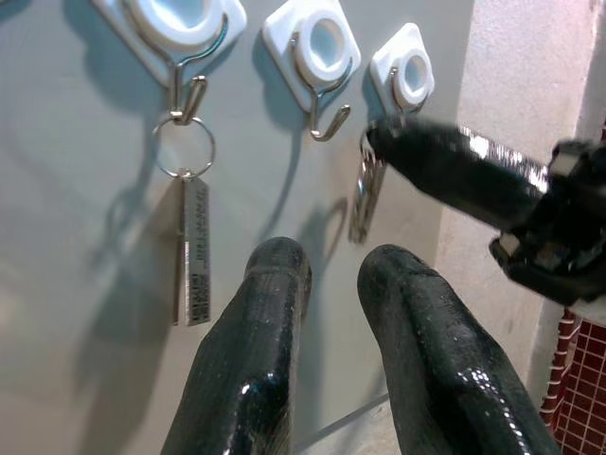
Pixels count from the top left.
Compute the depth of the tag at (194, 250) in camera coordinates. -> Roughly 0.125 meters.
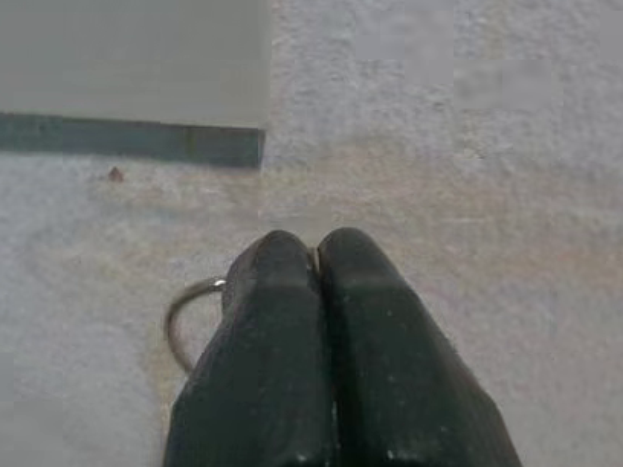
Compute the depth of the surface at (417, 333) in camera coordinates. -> Roughly 0.071 meters.
